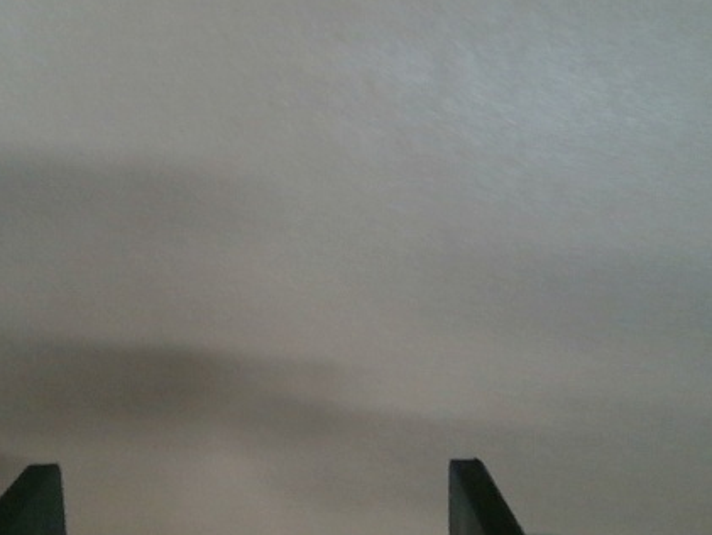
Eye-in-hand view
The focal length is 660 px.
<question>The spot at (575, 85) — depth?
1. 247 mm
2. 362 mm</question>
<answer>1. 247 mm</answer>
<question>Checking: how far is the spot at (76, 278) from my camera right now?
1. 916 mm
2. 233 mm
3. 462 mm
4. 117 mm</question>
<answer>2. 233 mm</answer>
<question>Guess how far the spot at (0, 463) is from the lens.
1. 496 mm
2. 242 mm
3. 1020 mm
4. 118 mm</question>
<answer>2. 242 mm</answer>
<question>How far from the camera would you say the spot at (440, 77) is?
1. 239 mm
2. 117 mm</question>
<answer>1. 239 mm</answer>
